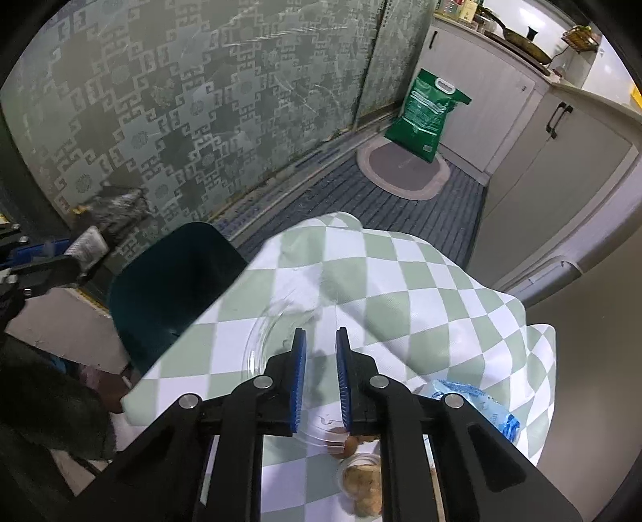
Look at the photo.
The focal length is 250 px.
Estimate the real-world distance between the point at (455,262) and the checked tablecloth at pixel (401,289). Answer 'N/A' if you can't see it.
I get 29.0 in.
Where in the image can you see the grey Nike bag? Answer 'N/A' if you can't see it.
N/A
